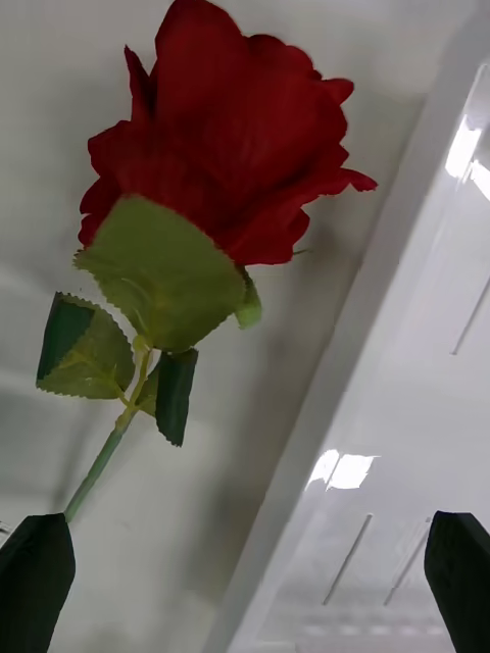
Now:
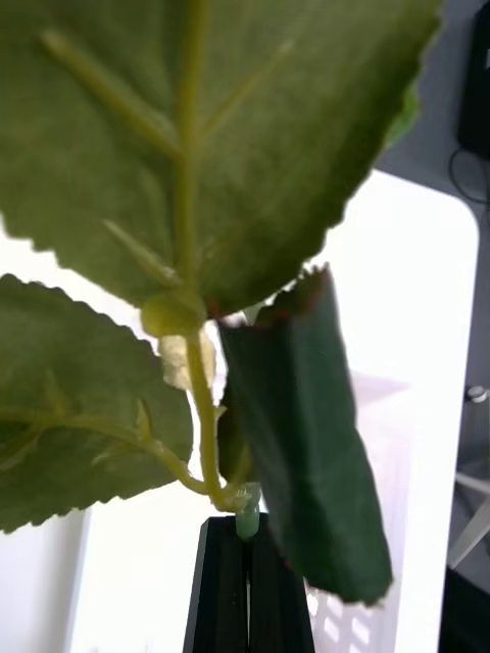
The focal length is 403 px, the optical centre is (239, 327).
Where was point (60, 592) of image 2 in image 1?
[223, 503]
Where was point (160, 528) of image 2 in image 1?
[400, 443]
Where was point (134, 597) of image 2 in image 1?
[331, 530]
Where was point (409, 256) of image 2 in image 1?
out of view
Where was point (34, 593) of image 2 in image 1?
[185, 498]
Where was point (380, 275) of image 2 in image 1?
out of view
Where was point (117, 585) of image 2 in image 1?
[314, 511]
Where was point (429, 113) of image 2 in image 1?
out of view
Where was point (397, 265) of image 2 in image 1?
out of view
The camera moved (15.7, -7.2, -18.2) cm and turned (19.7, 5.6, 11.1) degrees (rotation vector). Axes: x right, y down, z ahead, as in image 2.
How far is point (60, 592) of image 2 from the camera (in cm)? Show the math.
In image 1: (223, 503)
Lens distortion: small
Corrected for the turn = (223, 503) rotated by (-19.7, -5.6, -11.1) degrees = (233, 712)
Shift in x = 233 - 60 = 173 px
Pixels from centre = 233 - 239 = -6 px
Depth = (focal length × move right - pixels from centre × move ahead) / shift = (403 × 15.7 - (-6) × (-18.2)) / 173 = (6327.1 - 109.2) / 173 = 6217.9 / 173 = 35.9 cm
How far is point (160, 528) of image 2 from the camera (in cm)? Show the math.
In image 1: (400, 443)
Lens distortion: small
Corrected for the turn = (400, 443) rotated by (-19.7, -5.6, -11.1) degrees = (413, 571)
Shift in x = 413 - 160 = 253 px
Pixels from centre = 413 - 239 = 174 px
Depth = (focal length × move right - pixels from centre × move ahead) / shift = (403 × 15.7 - 174 × (-18.2)) / 253 = (6327.1 - (-3166.8)) / 253 = 9493.9 / 253 = 37.5 cm
